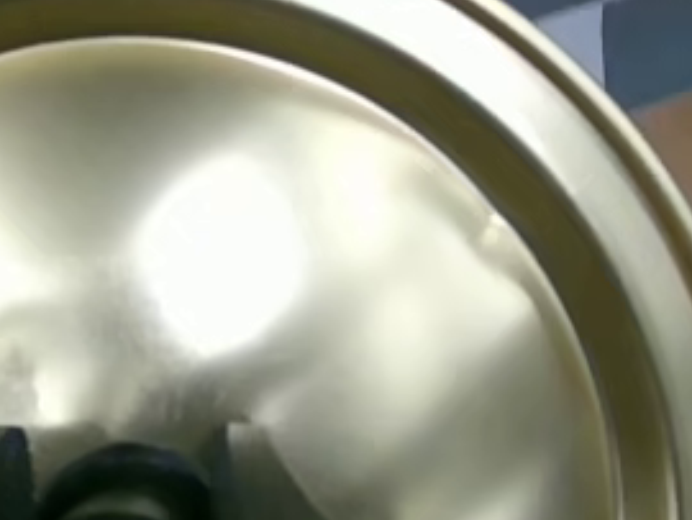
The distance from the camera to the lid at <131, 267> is 14.5 cm.
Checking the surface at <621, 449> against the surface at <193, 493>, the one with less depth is the surface at <193, 493>.
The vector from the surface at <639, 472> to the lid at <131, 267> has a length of 7.9 cm.
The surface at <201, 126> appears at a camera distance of 14.7 cm.
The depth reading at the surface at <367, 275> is 14.9 cm.
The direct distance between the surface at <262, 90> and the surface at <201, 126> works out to 1.1 cm.
